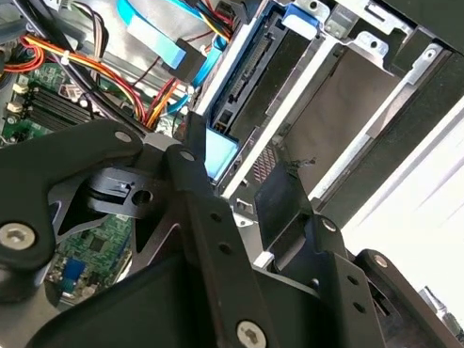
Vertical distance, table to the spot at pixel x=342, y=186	17 cm
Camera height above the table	35 cm
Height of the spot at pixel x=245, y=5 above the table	19 cm
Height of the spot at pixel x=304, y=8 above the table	16 cm
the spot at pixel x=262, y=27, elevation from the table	15 cm
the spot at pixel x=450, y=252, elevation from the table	0 cm
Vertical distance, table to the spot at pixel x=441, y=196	0 cm
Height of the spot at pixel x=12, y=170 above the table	29 cm
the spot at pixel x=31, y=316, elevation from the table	31 cm
